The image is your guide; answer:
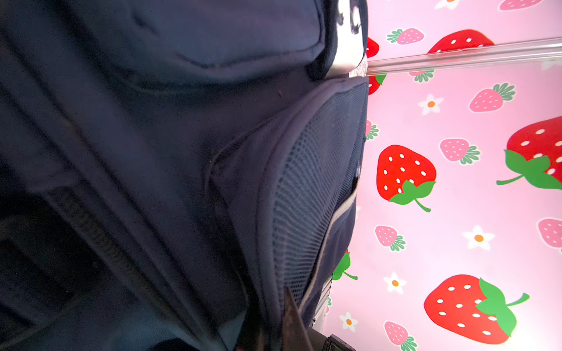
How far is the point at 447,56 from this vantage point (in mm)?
595

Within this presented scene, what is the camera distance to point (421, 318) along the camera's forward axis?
609 mm

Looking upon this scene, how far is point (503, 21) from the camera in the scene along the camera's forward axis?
1.557 feet

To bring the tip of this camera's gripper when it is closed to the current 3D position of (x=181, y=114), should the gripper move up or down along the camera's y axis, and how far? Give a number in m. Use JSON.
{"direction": "up", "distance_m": 0.073}

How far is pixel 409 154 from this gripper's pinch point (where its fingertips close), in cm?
73.2

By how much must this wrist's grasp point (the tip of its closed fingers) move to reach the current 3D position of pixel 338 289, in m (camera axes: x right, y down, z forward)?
(0.250, 0.322, 0.650)

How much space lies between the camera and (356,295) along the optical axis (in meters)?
0.71

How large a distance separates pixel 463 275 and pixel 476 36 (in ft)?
2.02

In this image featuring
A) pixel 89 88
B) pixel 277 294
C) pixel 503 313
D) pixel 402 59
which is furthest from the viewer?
pixel 402 59

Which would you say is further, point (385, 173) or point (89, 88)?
point (385, 173)

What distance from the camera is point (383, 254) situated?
0.67m

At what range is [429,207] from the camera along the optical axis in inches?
24.11

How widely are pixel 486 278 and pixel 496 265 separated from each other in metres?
0.04

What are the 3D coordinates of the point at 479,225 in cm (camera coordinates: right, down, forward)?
(58.3, 11.0, 55.3)

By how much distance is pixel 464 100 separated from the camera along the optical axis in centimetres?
58.6

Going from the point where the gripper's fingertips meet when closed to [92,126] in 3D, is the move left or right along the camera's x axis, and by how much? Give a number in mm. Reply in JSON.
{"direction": "left", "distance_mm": 47}

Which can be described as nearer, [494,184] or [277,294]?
[277,294]

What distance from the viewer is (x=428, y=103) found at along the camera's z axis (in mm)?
630

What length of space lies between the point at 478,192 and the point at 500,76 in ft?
1.01

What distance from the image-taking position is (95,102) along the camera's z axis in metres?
0.05

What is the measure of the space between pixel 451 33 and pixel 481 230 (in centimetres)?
51.4

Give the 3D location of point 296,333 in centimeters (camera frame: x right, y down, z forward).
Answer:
(0.8, 5.0, 6.9)

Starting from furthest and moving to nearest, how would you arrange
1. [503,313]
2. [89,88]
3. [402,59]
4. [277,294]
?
[402,59]
[503,313]
[277,294]
[89,88]

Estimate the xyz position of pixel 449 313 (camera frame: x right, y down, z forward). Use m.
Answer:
(0.521, 0.357, 0.576)

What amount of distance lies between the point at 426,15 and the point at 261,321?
728 mm

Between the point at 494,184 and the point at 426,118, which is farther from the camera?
the point at 426,118

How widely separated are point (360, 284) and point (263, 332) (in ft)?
2.51
